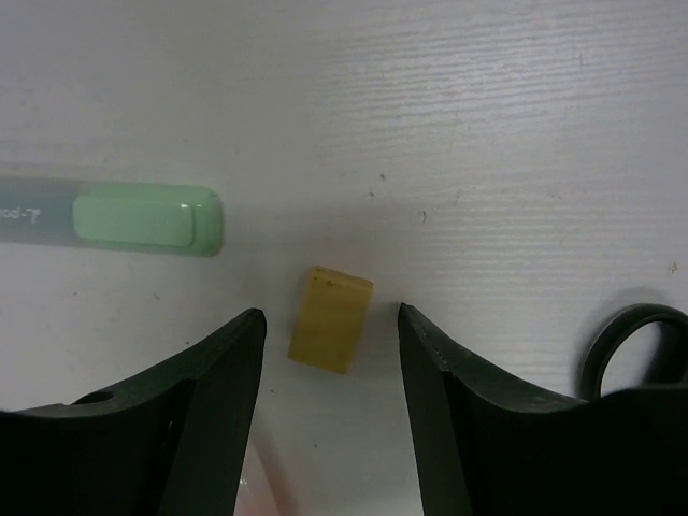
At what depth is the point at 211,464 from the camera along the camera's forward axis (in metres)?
0.087

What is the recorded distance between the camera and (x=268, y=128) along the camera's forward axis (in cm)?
14.4

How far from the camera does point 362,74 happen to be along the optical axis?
13.8 centimetres

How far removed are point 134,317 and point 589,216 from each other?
16.8 cm

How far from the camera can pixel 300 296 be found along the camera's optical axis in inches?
6.08

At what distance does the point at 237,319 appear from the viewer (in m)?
0.128

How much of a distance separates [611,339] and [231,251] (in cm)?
13.5

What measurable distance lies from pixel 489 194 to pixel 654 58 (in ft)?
0.206

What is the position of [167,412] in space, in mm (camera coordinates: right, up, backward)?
(-29, -24, -68)

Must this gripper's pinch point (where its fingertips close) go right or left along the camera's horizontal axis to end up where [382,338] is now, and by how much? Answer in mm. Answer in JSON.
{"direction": "right", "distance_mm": 18}

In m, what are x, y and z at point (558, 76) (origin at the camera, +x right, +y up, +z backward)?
(0.067, 0.058, -0.133)

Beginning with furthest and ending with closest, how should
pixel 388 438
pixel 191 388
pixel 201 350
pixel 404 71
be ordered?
pixel 388 438
pixel 404 71
pixel 201 350
pixel 191 388

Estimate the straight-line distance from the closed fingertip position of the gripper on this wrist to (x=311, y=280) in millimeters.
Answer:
16

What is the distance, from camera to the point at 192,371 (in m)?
0.089

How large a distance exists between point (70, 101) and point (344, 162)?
0.099 meters

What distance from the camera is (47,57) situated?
0.145 metres

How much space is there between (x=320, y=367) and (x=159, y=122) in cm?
10.2

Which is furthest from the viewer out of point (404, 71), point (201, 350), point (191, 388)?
point (404, 71)

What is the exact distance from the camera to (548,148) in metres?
0.137

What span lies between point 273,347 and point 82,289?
77mm

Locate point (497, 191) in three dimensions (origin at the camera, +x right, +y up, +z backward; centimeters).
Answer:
(5.0, 2.3, -14.1)

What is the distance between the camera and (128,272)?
0.159 m

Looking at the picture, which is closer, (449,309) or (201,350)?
(201,350)

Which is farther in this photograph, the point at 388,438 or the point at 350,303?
the point at 388,438

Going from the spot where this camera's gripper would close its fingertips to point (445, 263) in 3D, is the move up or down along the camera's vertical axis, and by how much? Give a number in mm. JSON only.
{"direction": "up", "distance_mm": 18}

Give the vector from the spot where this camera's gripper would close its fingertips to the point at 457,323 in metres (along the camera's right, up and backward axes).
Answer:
(0.045, -0.003, -0.002)

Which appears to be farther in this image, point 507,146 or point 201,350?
point 507,146
